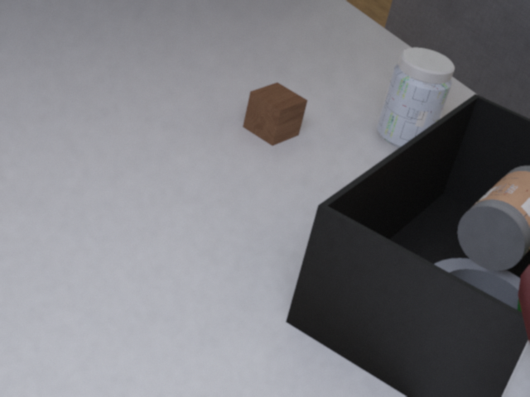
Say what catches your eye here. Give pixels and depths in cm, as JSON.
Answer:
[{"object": "block", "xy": [274, 113], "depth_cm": 101.7}]

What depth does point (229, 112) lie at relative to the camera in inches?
42.41

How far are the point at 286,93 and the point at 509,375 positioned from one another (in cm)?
45.4

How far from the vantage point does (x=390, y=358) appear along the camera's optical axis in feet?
2.459

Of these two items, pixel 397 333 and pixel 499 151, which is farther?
pixel 499 151

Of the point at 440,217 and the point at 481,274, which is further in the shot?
the point at 440,217

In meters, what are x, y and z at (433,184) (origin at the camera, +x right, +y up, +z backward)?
(0.169, 0.014, -0.966)

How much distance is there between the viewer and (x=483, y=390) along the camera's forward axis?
71.0 centimetres

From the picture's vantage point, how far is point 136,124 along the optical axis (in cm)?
101.5

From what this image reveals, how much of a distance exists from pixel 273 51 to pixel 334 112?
15.4cm

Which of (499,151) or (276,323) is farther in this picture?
(499,151)

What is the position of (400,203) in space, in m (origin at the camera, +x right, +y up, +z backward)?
(0.127, -0.005, -0.899)

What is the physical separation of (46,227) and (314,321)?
0.250 meters

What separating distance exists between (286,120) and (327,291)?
0.311 meters

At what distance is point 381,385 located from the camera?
0.759 m

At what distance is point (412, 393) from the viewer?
29.51 inches

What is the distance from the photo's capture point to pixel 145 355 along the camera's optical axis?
736 millimetres

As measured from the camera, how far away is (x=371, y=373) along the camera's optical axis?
30.18 inches
